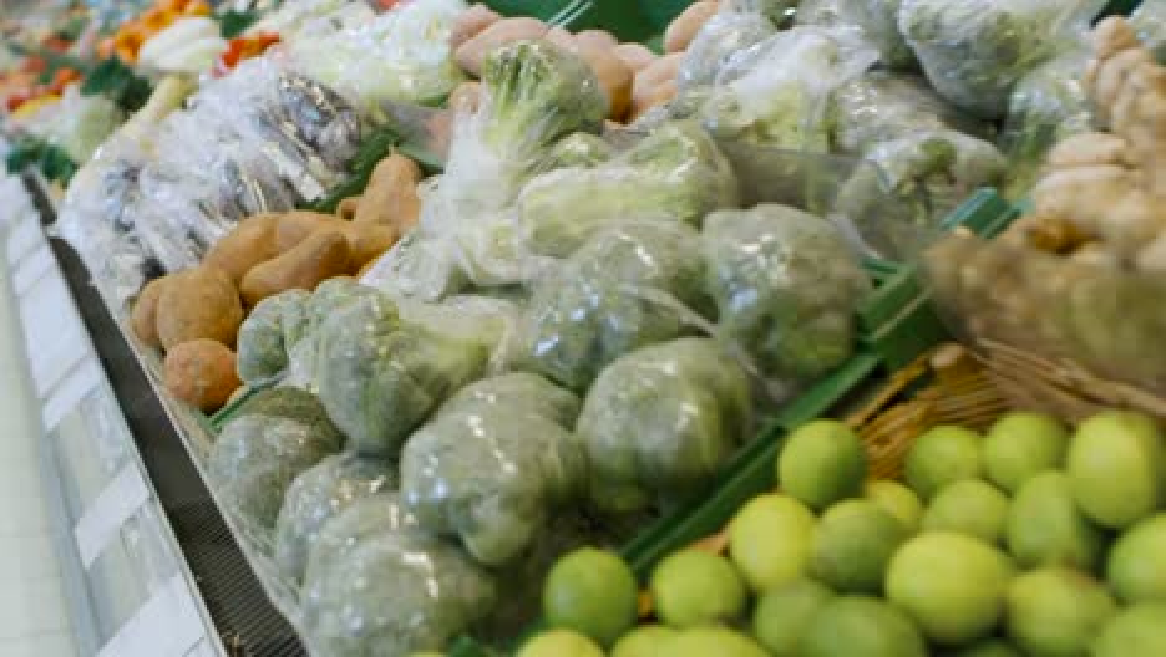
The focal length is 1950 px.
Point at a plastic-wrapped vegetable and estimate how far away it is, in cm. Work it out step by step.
Location: (629, 190)
Edge pixels: (519, 222), (726, 163)
Span in the image = sqrt((726 - 519)^2 + (222 - 163)^2) = 215 px
True span ≈ 14.2 cm
Distance = focal length * true span / span in the image = 1950 * 14.2 / 215 = 128.8 cm
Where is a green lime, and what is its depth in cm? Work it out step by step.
Location: (950, 586)
Edge pixels: (893, 563), (1002, 605)
Span in the image = sqrt((1002 - 893)^2 + (605 - 563)^2) = 117 px
True span ≈ 5.8 cm
Distance = focal length * true span / span in the image = 1950 * 5.8 / 117 = 96.7 cm
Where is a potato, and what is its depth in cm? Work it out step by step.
Location: (300, 267)
Edge pixels: (242, 292), (347, 245)
Span in the image = sqrt((347 - 242)^2 + (292 - 245)^2) = 115 px
True span ≈ 10.0 cm
Distance = focal length * true span / span in the image = 1950 * 10.0 / 115 = 169.6 cm
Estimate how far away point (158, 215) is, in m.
1.98
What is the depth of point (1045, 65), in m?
1.28
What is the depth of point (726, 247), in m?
1.13
